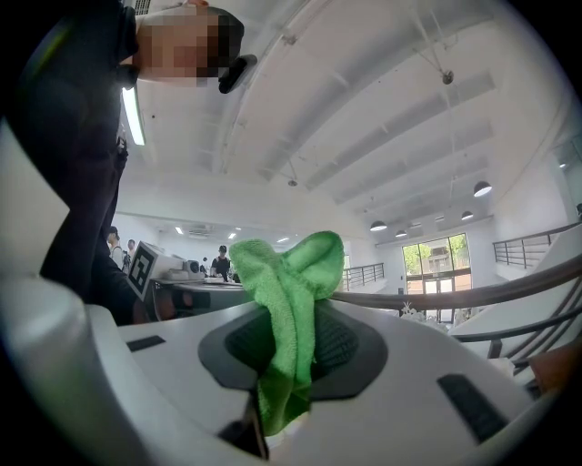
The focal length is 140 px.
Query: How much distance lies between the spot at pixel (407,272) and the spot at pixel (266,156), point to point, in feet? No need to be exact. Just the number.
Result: 23
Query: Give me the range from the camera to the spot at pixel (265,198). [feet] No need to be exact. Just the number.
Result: 11
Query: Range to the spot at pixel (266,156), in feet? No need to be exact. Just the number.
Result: 9
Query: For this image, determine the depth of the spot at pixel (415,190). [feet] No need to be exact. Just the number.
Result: 12
